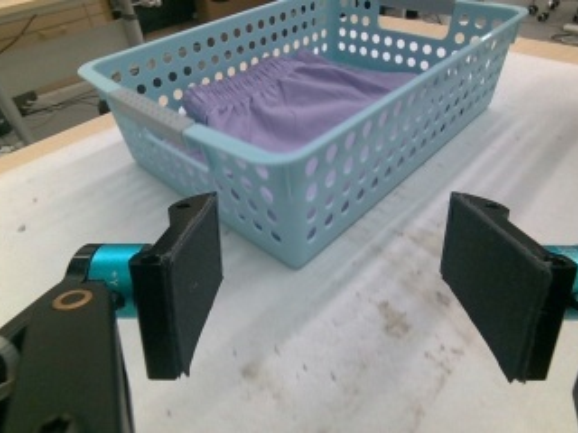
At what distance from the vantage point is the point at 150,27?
2.29 meters

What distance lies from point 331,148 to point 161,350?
138mm

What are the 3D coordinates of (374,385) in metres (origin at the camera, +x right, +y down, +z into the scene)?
(0.039, 0.077, 0.176)

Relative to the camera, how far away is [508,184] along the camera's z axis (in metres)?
0.28

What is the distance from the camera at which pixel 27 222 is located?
0.29 metres

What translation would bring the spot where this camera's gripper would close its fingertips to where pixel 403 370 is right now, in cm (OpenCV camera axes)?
(4.1, 7.0, 6.9)

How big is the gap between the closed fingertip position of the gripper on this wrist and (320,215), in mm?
108

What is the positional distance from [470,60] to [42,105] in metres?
2.33

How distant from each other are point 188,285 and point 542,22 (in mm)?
3080

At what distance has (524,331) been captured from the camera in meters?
0.08

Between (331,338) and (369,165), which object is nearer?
(331,338)

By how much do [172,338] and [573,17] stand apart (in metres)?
3.26

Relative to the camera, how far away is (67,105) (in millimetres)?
2040

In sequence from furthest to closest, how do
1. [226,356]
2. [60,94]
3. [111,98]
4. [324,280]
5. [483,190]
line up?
[60,94], [483,190], [111,98], [324,280], [226,356]

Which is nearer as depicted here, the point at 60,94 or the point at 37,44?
the point at 37,44

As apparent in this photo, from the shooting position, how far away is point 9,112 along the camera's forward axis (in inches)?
58.20

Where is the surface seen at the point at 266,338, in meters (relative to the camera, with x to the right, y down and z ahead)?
(-0.011, 0.062, 0.200)

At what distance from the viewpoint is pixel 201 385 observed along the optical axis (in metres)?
0.18

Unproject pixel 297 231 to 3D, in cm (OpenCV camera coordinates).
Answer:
(0.5, 0.8, 21.1)

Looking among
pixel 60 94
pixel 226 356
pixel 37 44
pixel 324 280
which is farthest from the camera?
pixel 60 94

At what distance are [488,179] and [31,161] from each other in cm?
38.3

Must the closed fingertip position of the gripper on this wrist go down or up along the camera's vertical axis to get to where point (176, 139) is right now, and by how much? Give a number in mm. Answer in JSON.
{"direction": "up", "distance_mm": 42}

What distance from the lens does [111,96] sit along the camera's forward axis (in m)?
0.24

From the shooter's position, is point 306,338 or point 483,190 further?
point 483,190

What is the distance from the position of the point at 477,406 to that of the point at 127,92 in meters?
0.25

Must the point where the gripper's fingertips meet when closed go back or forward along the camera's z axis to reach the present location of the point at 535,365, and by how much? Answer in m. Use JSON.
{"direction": "back", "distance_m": 0.035}

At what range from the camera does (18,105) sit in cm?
198.9
